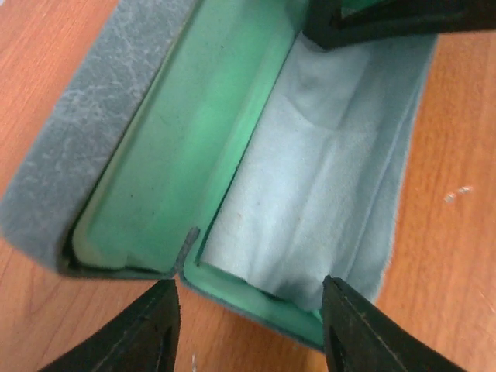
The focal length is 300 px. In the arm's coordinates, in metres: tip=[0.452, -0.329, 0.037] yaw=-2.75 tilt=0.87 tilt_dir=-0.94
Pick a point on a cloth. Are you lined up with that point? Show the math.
Cloth: pixel (307, 212)
Going straight down, the gripper lands at: (258, 299)
Offset right in the picture ~ 0.018 m
Offset up in the picture ~ 0.033 m
Picture right, in the arm's axes = (cos(yaw), sin(yaw)) = (cos(-2.75), sin(-2.75)) = (-0.924, -0.382)
Picture up, in the arm's axes = (-sin(yaw), cos(yaw)) = (0.382, -0.924)
Move = offset right * picture right + offset up * picture up = 0.018 * (-0.924, -0.382) + 0.033 * (0.382, -0.924) = (-0.004, -0.037) m
Target = tip + move = (0.452, -0.329) + (-0.004, -0.037) = (0.448, -0.366) m
Distance to move = sqrt((-0.004)**2 + (-0.037)**2) = 0.037 m
Lined up (within 0.02 m)? 0.037 >= 0.02, so no
